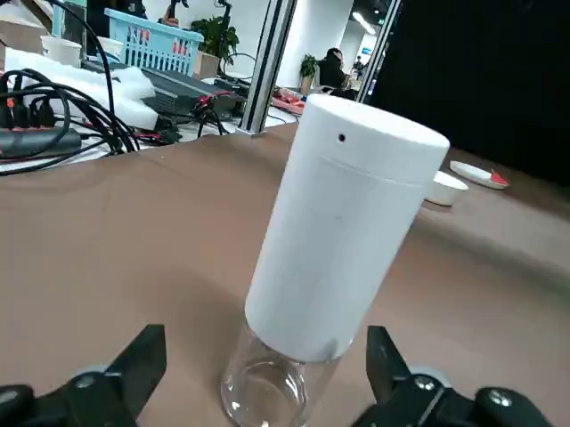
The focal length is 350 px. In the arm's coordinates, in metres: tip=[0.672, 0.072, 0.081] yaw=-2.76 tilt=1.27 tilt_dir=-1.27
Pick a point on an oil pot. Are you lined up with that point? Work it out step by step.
Oil pot: pixel (343, 222)
Spot straight below the gripper: (268, 330)
Error right in the picture: about 0.014 m
Error up in the picture: about -0.002 m
Picture right, in the arm's axes = (cos(yaw), sin(yaw)) = (cos(-2.76), sin(-2.76)) = (-0.928, -0.372)
Picture up, in the arm's axes = (-sin(yaw), cos(yaw)) = (0.372, -0.928)
Move = error right * picture right + error up * picture up = 0.014 * (-0.928, -0.372) + (-0.002) * (0.372, -0.928) = (-0.014, -0.003) m
Goal = tip + move = (0.672, 0.072) + (-0.014, -0.003) = (0.658, 0.069) m
Distance to move = sqrt((-0.014)^2 + (-0.003)^2) = 0.014 m
Lined up (within 0.02 m)? 0.014 < 0.02, so yes
